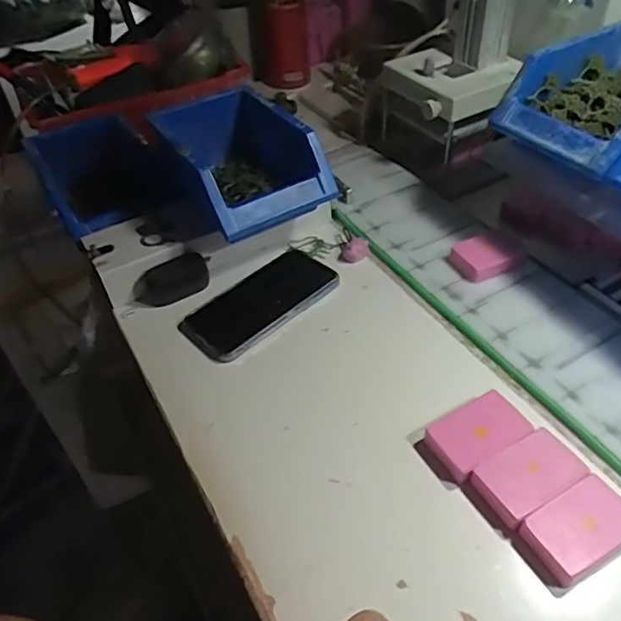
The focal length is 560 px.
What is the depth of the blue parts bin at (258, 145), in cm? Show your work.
Opposite edges: (179, 186), (313, 131)
Physical size ≈ 15.0 cm
Size in the image = √((313 − 179)² + (186 − 131)²) = 145 px
Distance from the camera = focal length × physical size / size in the image = 560 × 15.0 / 145 = 57.9 cm
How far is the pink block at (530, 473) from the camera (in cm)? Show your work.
Opposite edges: (487, 504), (565, 446)
Physical size ≈ 6.8 cm
Size in the image = √((565 − 487)² + (504 − 446)²) = 97 px
Distance from the camera = focal length × physical size / size in the image = 560 × 6.8 / 97 = 39.3 cm
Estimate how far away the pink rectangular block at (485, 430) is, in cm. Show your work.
Opposite edges: (438, 459), (513, 406)
Physical size ≈ 6.9 cm
Size in the image = √((513 − 438)² + (459 − 406)²) = 92 px
Distance from the camera = focal length × physical size / size in the image = 560 × 6.9 / 92 = 42.0 cm
